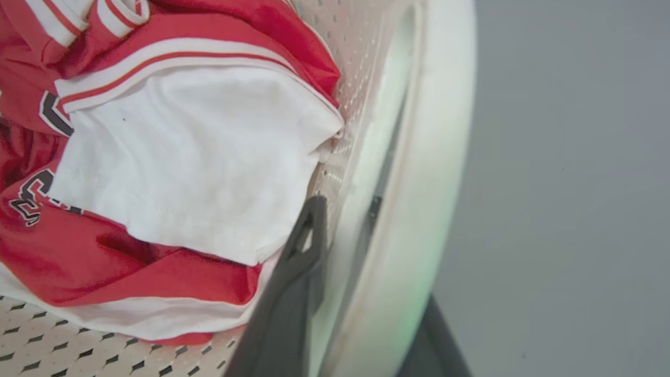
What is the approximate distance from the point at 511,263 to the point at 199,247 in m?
0.314

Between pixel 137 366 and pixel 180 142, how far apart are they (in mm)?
113

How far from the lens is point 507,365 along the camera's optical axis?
34.4 centimetres

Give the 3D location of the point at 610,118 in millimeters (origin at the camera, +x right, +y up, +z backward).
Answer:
(303, 78, -388)

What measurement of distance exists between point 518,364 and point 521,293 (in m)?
0.069

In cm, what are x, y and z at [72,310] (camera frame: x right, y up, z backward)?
(-14.1, -6.5, -19.2)

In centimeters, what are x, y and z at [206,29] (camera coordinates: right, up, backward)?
(-6.9, 8.5, -19.3)

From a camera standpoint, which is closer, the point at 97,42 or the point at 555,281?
the point at 97,42

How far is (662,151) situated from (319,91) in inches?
16.10

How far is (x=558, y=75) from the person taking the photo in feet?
1.280

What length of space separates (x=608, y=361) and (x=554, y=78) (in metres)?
0.301

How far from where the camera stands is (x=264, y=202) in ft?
0.662

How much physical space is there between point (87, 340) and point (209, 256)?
72mm

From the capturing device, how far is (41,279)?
19.5cm

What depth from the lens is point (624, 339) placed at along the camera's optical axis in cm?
35.9

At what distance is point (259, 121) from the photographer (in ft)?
0.646

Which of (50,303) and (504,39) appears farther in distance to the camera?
(504,39)

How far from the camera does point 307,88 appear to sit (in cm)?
19.6

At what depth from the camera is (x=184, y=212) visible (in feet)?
0.634

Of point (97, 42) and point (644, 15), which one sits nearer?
point (97, 42)

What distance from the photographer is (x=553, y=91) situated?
1.279 ft
